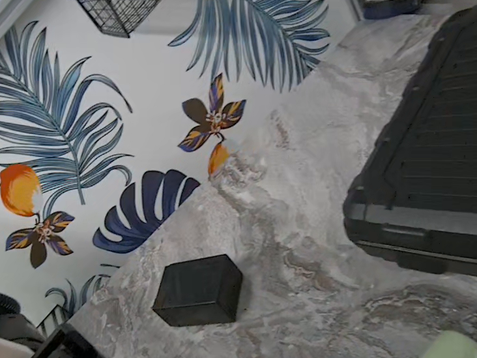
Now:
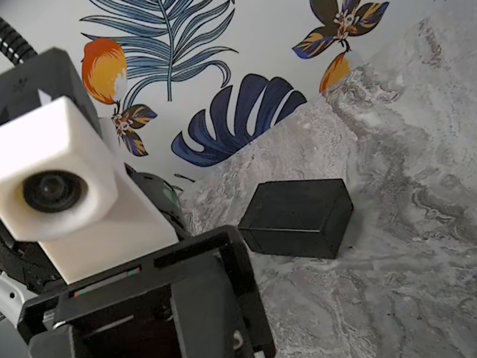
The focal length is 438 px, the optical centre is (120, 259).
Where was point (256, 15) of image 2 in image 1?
[142, 126]
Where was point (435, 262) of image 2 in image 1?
[306, 312]
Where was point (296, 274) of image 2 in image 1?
[207, 340]
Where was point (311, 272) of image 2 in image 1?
[218, 336]
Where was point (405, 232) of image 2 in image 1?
[282, 290]
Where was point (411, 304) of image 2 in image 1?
[294, 351]
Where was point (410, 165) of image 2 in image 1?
[279, 232]
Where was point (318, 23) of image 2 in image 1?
[194, 124]
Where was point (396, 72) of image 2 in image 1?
[259, 155]
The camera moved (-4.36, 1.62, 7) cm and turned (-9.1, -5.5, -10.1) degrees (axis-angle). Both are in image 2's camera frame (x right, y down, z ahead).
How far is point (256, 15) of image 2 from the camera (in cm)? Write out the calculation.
Same point in image 1: (142, 126)
Lens distortion: small, but non-square pixels can throw off triangulation
Estimated depth ≈ 64.5 cm
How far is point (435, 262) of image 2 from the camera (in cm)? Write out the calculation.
Same point in image 1: (306, 312)
Lens distortion: small
With the camera's turn undone = (306, 312) rotated by (9.1, 5.5, 10.1) degrees = (348, 280)
Disparity in x = 348 - 435 = -87 px
Pixels from centre = 348 - 120 = 228 px
Depth = (focal length · move right - pixels from centre · move ahead) / disparity = (438 · (-4.36) - 228 · 7) / (-87) = (-1909.68 - 1596) / (-87) = -3505.68 / (-87) = 40.3 cm
